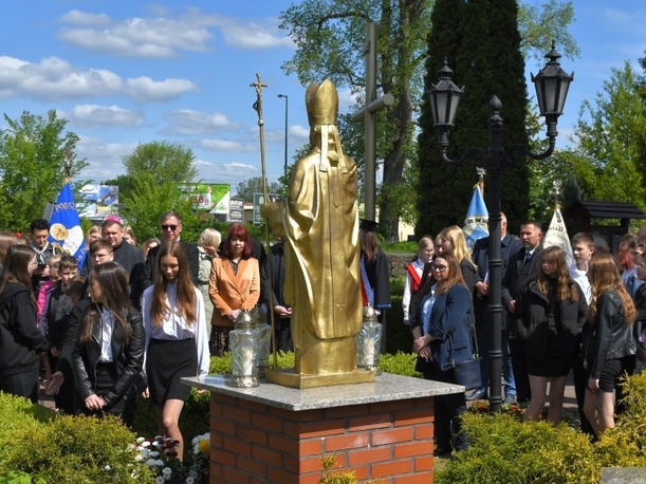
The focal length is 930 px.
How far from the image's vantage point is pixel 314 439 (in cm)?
455

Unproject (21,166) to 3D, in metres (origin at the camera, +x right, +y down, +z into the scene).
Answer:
(-8.45, -2.12, 26.10)

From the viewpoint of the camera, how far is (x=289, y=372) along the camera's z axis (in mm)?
4985

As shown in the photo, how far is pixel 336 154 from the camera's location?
4990 mm

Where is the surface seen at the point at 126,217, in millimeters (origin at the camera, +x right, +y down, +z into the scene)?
(-7358, -930, 34747)

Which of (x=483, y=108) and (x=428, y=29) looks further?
(x=428, y=29)

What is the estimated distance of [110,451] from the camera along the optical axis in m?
5.08

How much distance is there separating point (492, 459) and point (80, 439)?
232cm

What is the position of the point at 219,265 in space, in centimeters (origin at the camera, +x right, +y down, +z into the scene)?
(-109, 25, 974)

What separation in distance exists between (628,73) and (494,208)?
30.5 meters

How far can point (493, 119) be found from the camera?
27.1 feet

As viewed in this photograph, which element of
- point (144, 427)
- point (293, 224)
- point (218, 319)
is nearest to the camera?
point (293, 224)

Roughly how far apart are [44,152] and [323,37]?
11.5 m

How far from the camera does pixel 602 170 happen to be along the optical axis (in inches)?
1432

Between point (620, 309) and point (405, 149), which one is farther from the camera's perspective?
point (405, 149)

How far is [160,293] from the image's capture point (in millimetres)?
6705

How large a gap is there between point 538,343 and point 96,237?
561 centimetres

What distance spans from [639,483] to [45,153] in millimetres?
24984

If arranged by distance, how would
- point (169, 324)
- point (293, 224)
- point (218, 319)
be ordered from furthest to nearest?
point (218, 319) → point (169, 324) → point (293, 224)

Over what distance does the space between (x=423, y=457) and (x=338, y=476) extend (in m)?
0.81

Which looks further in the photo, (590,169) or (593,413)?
(590,169)

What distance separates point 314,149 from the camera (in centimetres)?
501

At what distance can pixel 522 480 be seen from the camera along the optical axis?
5.09 m
